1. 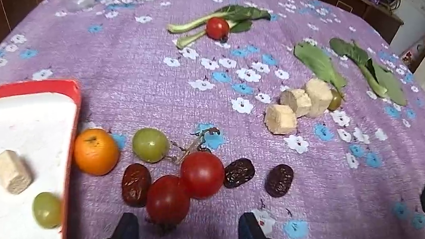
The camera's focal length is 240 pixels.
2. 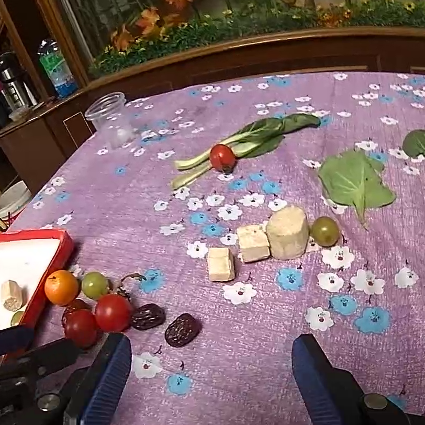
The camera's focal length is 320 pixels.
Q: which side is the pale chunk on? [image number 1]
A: left
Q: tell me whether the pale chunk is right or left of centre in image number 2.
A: right
